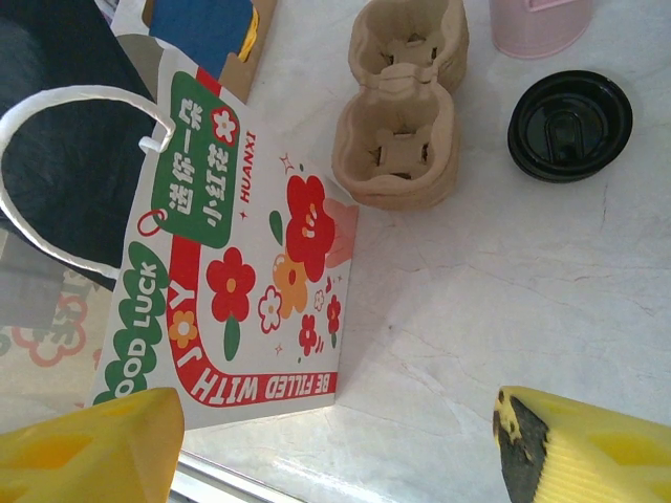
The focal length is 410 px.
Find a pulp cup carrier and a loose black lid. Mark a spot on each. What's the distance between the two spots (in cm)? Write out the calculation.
Pulp cup carrier: at (404, 100), depth ≈ 36.8 cm
Loose black lid: at (571, 125), depth ≈ 35.5 cm
Gap across the image ≈ 14.6 cm
Depth gap = 36.8 - 35.5 = 1.3 cm
Total distance = √(gap across the image² + depth gap²) = √(14.6² + 1.3²) = 14.7 cm
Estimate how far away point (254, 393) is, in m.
0.28
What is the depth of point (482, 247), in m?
0.39
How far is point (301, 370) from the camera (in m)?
0.34
